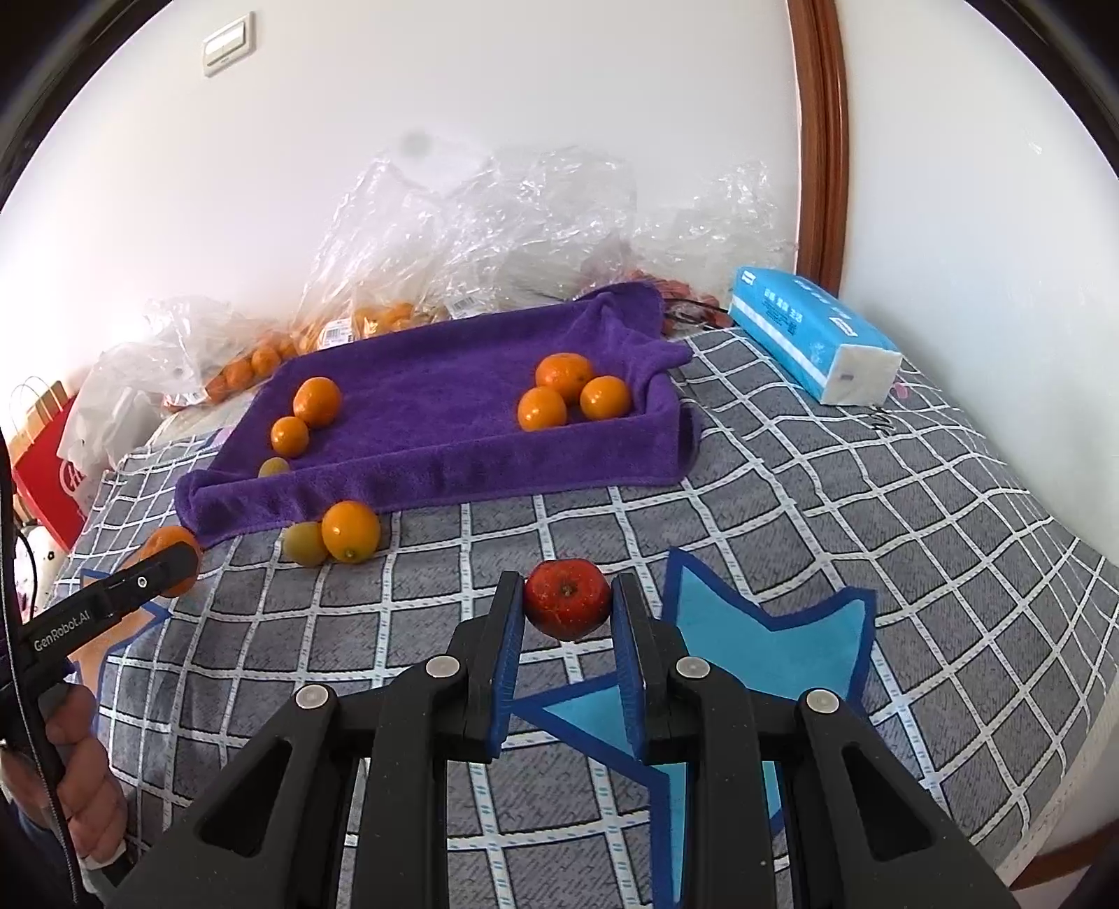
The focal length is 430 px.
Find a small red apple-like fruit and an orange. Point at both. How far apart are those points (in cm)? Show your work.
Small red apple-like fruit: pixel (568, 591), depth ≈ 11.1 cm
Orange: pixel (351, 528), depth ≈ 20.4 cm
Difference across the image ≈ 11.3 cm
Depth difference = 20.4 - 11.1 = 9.3 cm
Distance = √(difference across the image² + depth difference²) = √(11.3² + 9.3²) = 14.6 cm
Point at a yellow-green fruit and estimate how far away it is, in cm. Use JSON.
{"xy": [301, 541], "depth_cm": 20.2}
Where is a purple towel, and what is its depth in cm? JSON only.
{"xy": [425, 427], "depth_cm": 29.8}
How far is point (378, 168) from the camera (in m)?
0.325
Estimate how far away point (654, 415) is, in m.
0.231
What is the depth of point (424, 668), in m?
0.076
